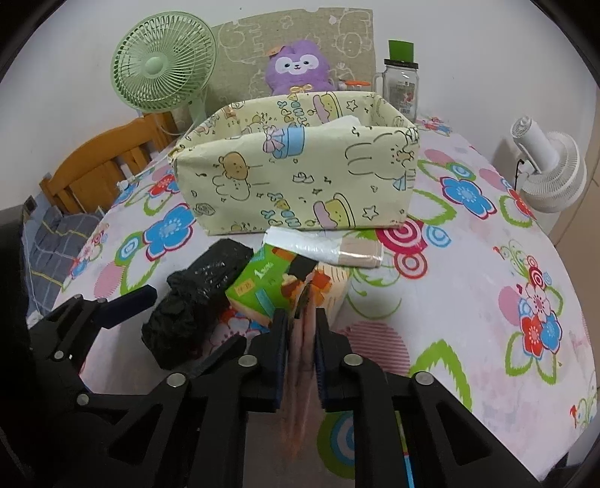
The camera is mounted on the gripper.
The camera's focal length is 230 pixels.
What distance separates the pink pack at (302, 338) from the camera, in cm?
10.6 centimetres
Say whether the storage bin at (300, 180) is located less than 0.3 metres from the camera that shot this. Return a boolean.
True
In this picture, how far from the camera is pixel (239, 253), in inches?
6.8 inches
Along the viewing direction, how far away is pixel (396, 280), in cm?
16.8 centimetres
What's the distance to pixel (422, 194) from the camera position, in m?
0.230 metres
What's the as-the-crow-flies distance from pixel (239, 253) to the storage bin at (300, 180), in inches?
2.8 inches
